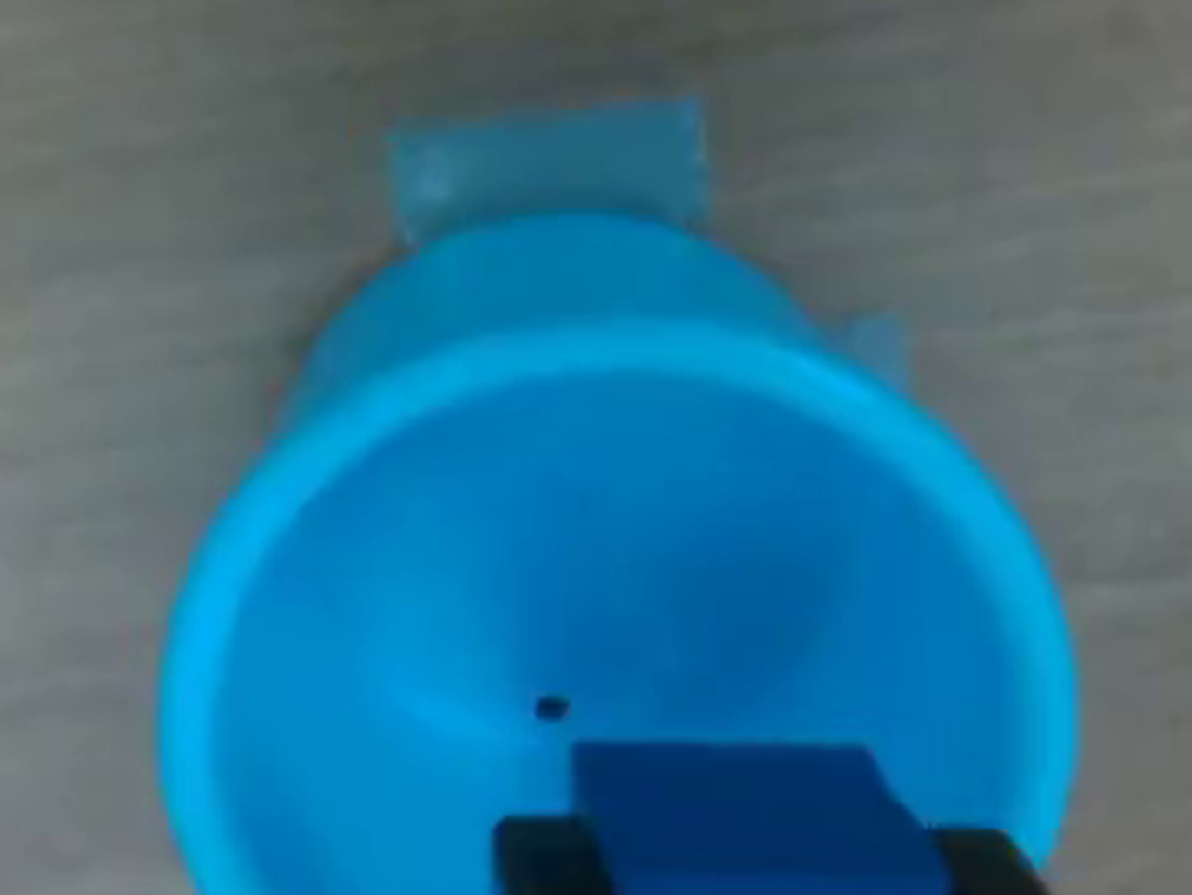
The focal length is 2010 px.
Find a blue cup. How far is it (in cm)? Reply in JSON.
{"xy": [609, 615], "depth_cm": 29.8}
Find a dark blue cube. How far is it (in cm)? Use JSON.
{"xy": [741, 883], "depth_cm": 14.6}
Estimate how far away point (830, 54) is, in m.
0.275
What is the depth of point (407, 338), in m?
0.229
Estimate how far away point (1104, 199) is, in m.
0.279
